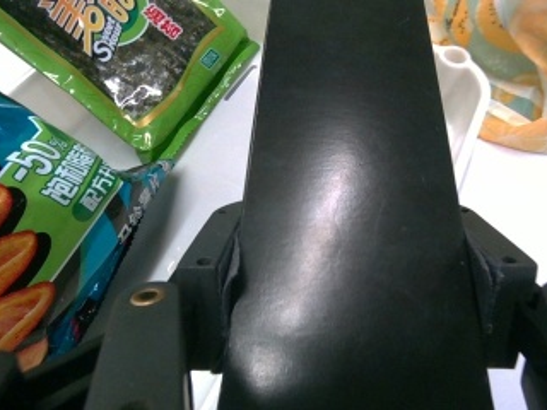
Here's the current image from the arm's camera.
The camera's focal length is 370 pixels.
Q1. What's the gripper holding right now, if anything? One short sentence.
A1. It's holding a glossy black box-like object between its jaws.

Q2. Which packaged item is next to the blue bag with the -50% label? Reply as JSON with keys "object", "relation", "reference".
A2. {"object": "green snack packet with a dark seaweed picture", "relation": "next to", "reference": "blue bag with the -50% label"}

Q3. Looking at this photo, what's the depth of the box seen at (344, 128) (mm)? Leave out the unit.
A3. 97

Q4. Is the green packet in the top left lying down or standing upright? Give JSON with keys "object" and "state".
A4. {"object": "green packet", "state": "lying down"}

